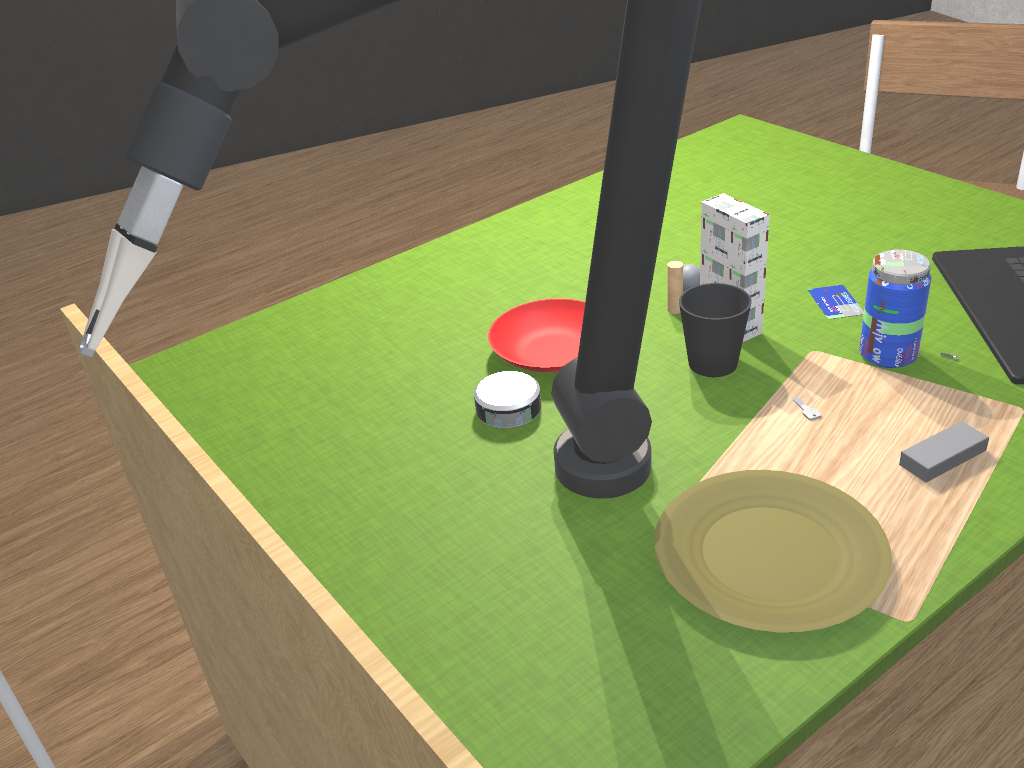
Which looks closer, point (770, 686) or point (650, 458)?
point (770, 686)

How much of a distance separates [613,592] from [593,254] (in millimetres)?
348

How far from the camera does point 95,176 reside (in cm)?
416.0

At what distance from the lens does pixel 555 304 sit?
147.5 centimetres

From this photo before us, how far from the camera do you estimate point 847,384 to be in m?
1.304

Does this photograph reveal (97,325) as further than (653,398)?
No

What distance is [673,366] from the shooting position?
1371 millimetres

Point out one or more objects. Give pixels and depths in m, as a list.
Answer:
- key [806,410]: 1.262 m
- cup [714,335]: 1.294 m

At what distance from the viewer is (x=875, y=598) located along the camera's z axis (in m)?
0.989

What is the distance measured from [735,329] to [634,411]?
255 mm

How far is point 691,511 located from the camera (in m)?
1.118

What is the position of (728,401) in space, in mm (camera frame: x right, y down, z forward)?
(275, 22, 1297)

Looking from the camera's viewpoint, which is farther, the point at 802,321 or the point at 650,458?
the point at 802,321

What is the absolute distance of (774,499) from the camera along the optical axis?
1128 millimetres

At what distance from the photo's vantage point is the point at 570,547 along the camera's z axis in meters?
1.106

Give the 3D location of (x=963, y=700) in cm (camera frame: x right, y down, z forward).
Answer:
(82.6, 57.9, 186.5)

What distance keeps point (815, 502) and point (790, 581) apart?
0.119 meters

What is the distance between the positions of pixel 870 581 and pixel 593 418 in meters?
0.324
